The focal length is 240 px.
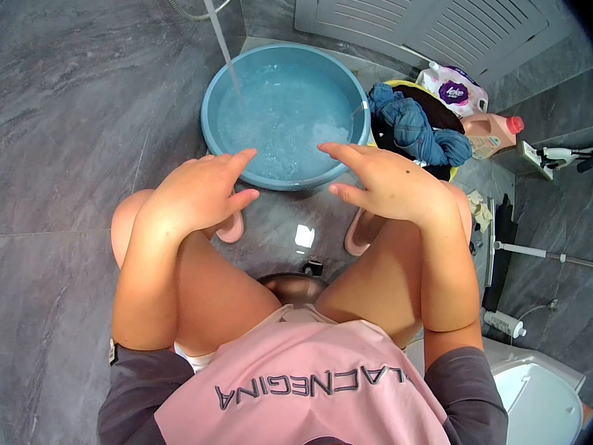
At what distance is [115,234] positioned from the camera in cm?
25.9

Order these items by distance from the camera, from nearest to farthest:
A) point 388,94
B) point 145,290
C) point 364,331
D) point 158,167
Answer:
point 145,290 → point 364,331 → point 158,167 → point 388,94

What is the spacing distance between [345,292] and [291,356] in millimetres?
192

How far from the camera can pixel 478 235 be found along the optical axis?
2.598 feet

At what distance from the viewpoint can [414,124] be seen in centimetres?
56.8

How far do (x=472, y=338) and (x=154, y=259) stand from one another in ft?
1.335

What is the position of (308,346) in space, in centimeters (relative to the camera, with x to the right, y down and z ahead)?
(1.7, 15.3, 27.2)

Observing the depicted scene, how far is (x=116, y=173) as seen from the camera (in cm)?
31.3

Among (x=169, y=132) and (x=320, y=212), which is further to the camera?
(x=320, y=212)

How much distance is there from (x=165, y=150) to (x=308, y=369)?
504 millimetres

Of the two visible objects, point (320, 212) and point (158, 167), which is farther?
point (320, 212)

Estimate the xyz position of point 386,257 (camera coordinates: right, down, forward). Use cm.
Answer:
(14.1, 5.3, 35.8)

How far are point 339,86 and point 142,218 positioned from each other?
74.3cm

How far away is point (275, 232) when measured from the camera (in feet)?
2.488

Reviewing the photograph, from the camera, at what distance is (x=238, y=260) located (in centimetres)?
74.7

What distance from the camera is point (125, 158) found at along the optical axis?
0.328m

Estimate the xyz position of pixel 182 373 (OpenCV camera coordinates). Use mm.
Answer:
(-131, 180, 222)

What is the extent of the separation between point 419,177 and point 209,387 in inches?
12.00

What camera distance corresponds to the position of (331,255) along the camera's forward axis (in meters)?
0.764

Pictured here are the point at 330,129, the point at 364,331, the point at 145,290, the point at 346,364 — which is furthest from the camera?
the point at 330,129

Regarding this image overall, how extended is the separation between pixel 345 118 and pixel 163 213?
2.205 ft

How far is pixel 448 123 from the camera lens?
595 millimetres

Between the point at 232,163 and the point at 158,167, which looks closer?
the point at 232,163
